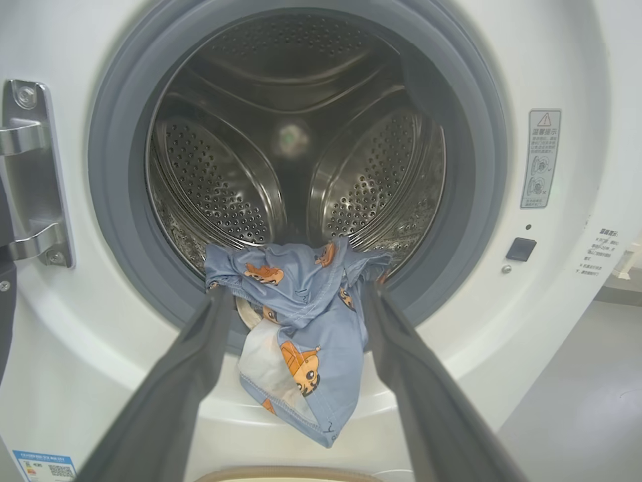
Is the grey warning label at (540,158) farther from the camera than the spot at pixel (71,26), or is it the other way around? It's the grey warning label at (540,158).
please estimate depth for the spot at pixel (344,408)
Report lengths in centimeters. The camera is 30.6 cm from the spot at pixel (344,408).
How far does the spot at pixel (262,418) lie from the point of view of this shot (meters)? 0.354 m, roughly.
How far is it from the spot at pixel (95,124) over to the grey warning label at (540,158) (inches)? I'd say 12.8 in.
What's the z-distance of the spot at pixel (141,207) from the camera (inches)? I'd estimate 10.4 in.
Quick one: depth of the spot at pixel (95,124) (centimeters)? Around 20.3 cm.
